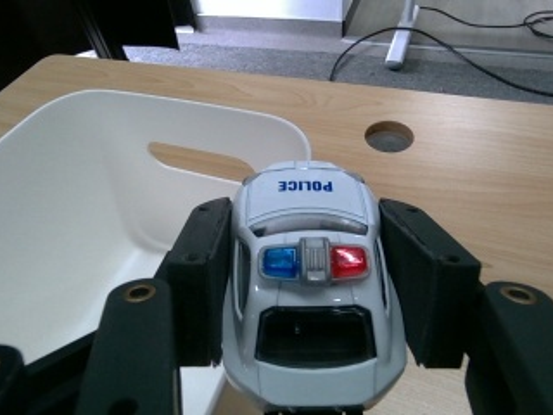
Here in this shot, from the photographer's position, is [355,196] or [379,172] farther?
[379,172]

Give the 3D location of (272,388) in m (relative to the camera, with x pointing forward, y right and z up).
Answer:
(0.062, -0.001, -0.030)

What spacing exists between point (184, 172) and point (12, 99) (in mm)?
412

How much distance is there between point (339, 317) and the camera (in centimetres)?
6.5

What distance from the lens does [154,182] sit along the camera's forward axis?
284 mm

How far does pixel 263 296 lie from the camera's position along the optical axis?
0.065m

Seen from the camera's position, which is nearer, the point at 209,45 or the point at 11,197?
the point at 11,197

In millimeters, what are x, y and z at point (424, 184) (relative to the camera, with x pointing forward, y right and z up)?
(350, 137, 22)

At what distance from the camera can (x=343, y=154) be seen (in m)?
0.385

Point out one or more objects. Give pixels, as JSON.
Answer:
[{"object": "toy police car", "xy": [308, 267]}]

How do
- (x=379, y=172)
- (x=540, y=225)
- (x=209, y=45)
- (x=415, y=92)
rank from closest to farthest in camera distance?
(x=540, y=225)
(x=379, y=172)
(x=415, y=92)
(x=209, y=45)

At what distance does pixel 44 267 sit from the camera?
25.6 centimetres

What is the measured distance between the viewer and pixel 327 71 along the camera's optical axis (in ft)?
5.127

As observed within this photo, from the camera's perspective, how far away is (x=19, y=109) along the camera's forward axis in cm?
49.9

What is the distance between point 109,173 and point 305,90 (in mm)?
267

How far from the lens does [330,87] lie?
459 millimetres

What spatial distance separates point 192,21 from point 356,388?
6.919 feet

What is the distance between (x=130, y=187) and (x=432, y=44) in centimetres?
167.8
